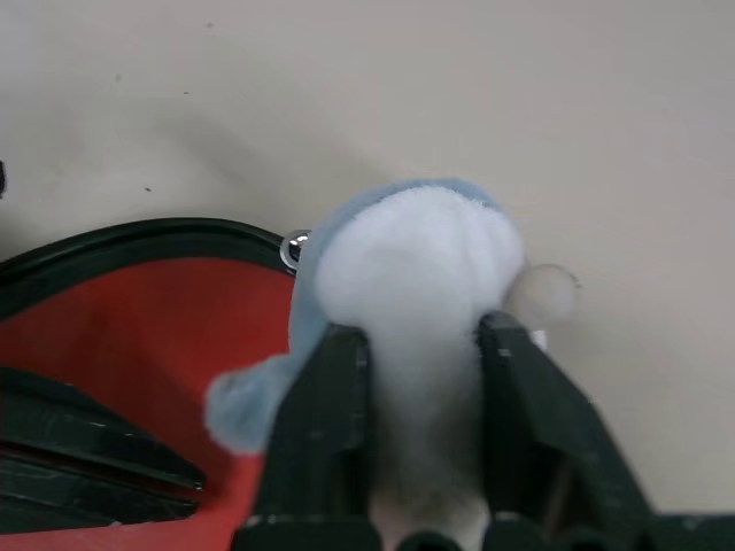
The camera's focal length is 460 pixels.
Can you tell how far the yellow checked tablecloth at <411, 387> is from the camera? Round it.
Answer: The camera can't see the yellow checked tablecloth from here.
Point to the small plush charm.
Answer: <414, 270>
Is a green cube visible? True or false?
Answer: false
Is pixel <301, 277> in excess of 4cm from the lens? True or false?
Answer: true
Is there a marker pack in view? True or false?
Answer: false
